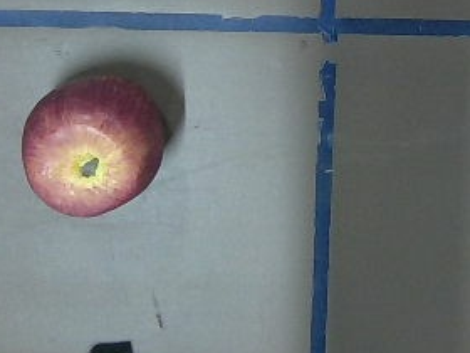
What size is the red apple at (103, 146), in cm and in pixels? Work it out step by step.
Physical size ≈ 7.5 cm
Endpoints: (22, 146), (165, 146)
Size in the image = 165 - 22 = 143 px
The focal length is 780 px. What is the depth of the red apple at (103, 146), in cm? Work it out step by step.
Distance from the camera = focal length · physical size / size in the image = 780 · 7.5 / 143 = 40.9 cm
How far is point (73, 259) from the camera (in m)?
0.489
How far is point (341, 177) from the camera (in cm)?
48.2
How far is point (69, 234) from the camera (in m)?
0.485
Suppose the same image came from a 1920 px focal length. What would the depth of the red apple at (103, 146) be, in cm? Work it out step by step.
Distance from the camera = focal length · physical size / size in the image = 1920 · 7.5 / 143 = 100.7 cm
